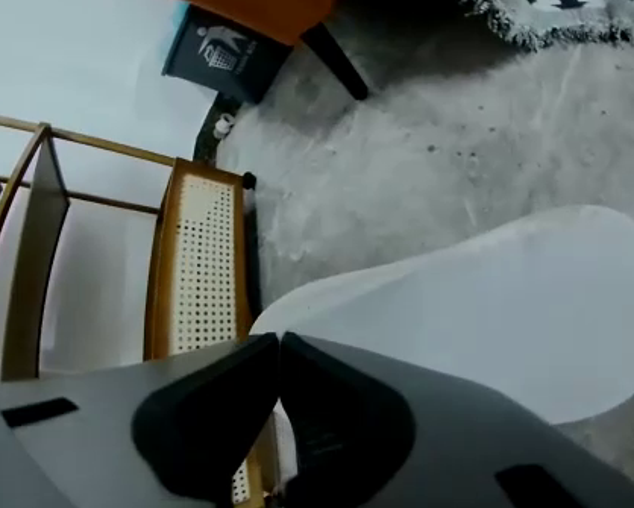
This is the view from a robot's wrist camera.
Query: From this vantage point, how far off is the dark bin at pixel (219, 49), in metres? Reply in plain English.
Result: The distance from the camera to the dark bin at pixel (219, 49) is 0.403 m.
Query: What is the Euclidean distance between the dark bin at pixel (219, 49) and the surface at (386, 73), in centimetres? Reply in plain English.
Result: From the dark bin at pixel (219, 49) to the surface at (386, 73) it is 44.2 cm.
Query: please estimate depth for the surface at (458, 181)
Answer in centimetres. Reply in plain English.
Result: Relative to the camera, the surface at (458, 181) sits at a depth of 20.2 cm.
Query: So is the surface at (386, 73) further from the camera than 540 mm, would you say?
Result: No
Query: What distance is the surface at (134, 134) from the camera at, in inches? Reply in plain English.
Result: In this image, the depth of the surface at (134, 134) is roughly 24.6 in.
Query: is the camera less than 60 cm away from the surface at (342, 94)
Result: Yes
